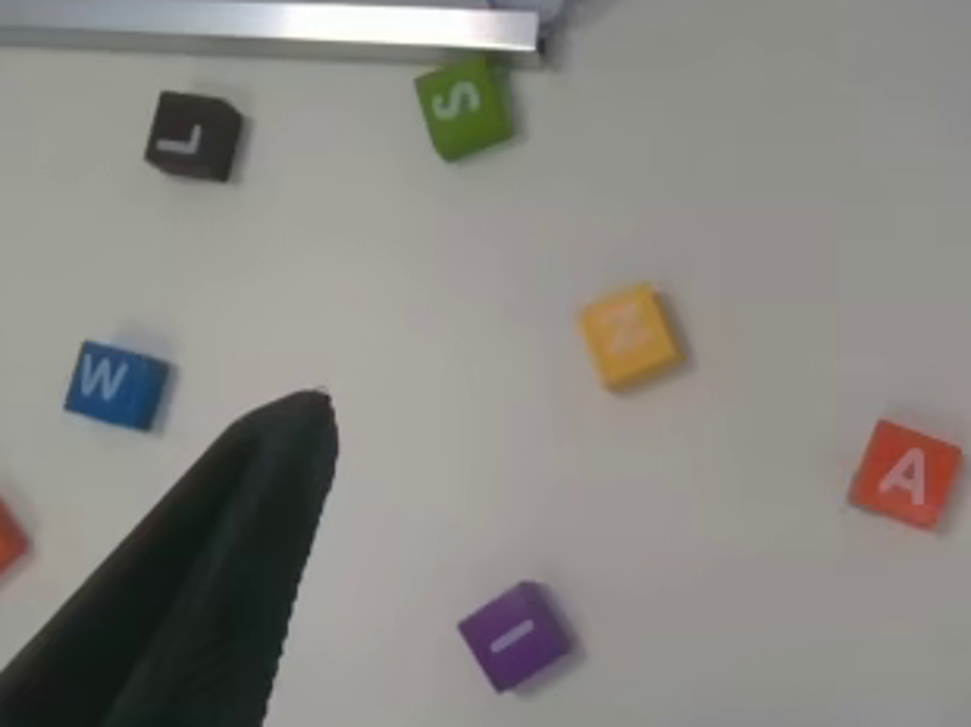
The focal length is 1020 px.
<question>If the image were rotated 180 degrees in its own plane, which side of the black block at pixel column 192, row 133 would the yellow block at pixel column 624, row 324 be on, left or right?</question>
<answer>left</answer>
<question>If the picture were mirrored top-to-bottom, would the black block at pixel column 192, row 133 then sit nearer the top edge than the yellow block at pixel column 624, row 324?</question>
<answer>no</answer>
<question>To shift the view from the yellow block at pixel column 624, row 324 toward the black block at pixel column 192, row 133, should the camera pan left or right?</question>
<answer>left</answer>
